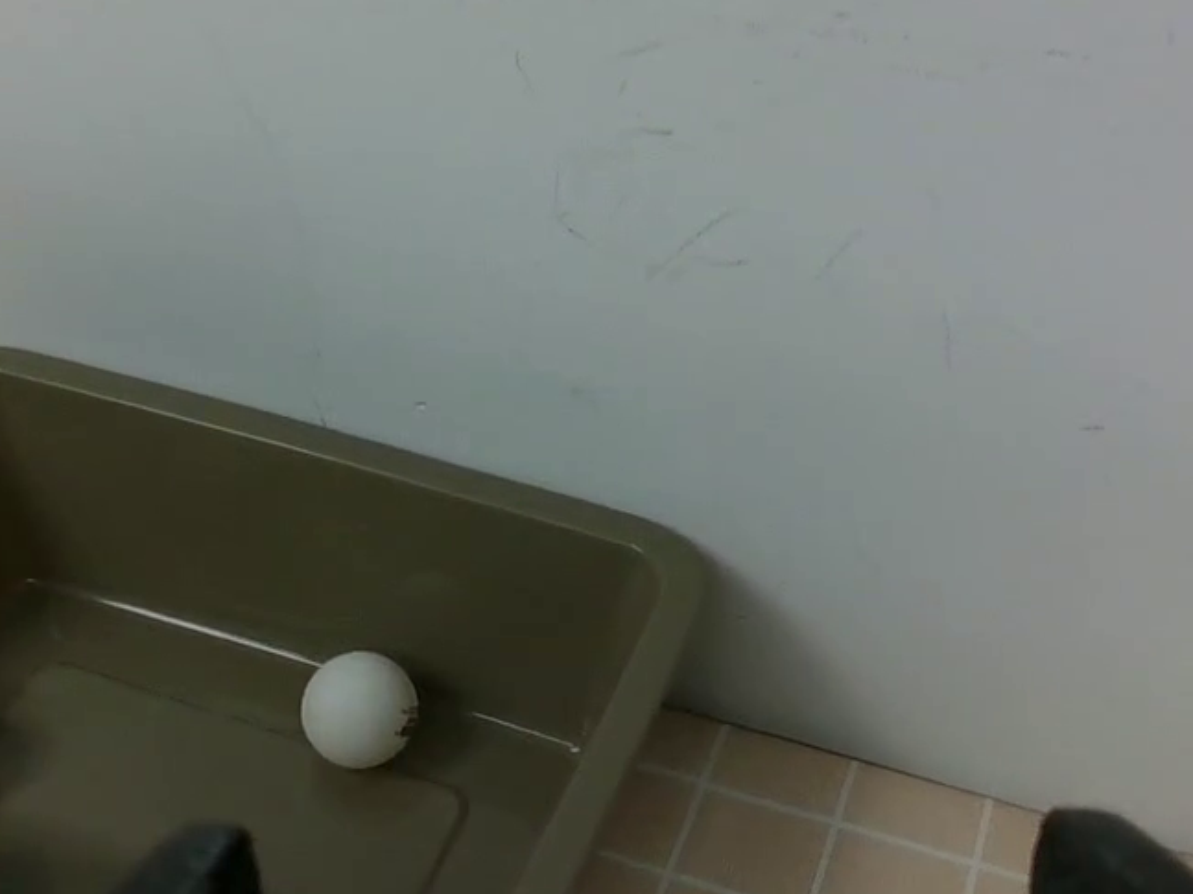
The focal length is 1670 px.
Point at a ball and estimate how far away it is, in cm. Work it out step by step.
Pixel: (358, 690)
Opposite edges: (301, 709), (417, 709)
Span in the image = 417 - 301 = 116 px
True span ≈ 4.0 cm
Distance = focal length * true span / span in the image = 1670 * 4.0 / 116 = 57.6 cm
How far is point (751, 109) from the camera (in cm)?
44.8
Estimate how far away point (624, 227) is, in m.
0.49
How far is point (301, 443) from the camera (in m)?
0.58
